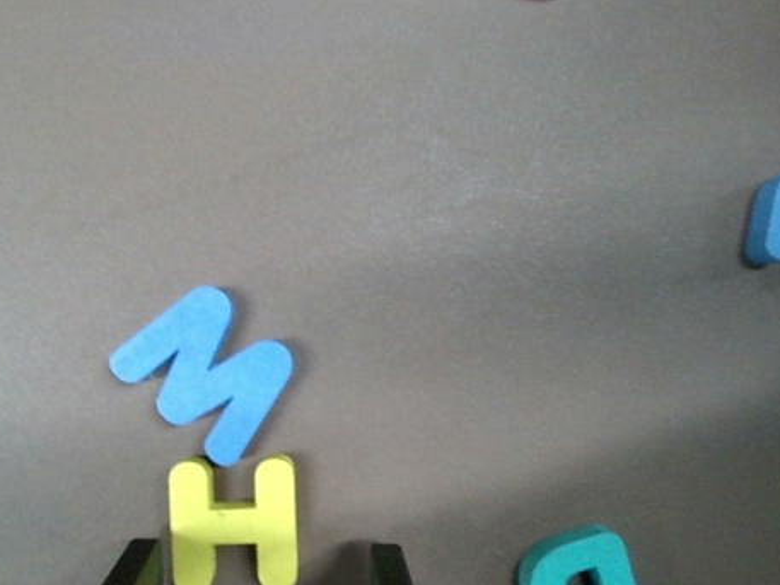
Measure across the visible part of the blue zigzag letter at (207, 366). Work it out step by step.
Physical size ≈ 3.5 cm
Edges: (154, 320), (266, 418)
Size in pixels = √((266 - 154)² + (418 - 320)²) = 149 px
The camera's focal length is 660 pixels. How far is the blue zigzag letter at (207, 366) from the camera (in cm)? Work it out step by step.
Depth = focal length × physical size / size in pixels = 660 × 3.5 / 149 = 15.5 cm
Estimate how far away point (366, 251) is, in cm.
16.3
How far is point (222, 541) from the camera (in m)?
0.154
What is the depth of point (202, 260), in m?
0.162
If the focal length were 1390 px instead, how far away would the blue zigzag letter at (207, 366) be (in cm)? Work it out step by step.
Depth = focal length × physical size / size in pixels = 1390 × 3.5 / 149 = 32.7 cm
